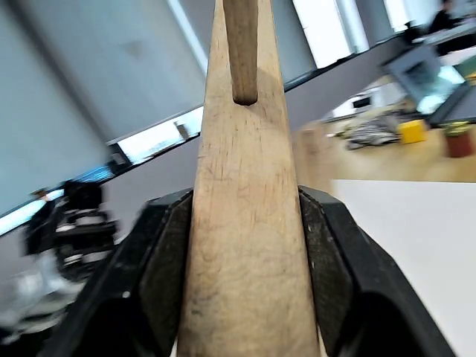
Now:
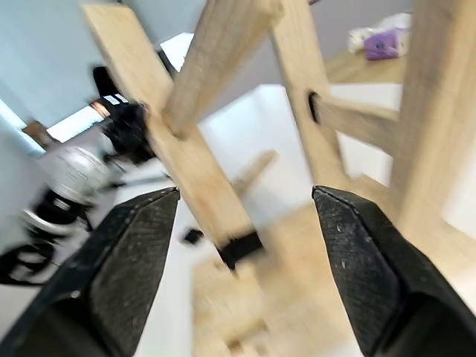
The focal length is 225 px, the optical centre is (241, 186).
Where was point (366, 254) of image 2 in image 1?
on the gripper
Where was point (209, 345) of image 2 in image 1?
out of view
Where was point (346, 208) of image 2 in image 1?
on the gripper
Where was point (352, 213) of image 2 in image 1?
on the gripper
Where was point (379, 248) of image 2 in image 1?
on the gripper
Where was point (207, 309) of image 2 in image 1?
out of view
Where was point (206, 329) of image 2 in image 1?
out of view
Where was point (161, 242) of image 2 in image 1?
on the gripper
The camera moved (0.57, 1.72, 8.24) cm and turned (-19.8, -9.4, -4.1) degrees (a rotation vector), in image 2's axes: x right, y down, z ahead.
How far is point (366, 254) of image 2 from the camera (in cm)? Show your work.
In image 1: it moves with the camera, so can't triangulate
Depth ≈ 6.1 cm
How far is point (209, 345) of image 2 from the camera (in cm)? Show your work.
In image 1: out of view, so can't triangulate
Depth ≈ 21.5 cm
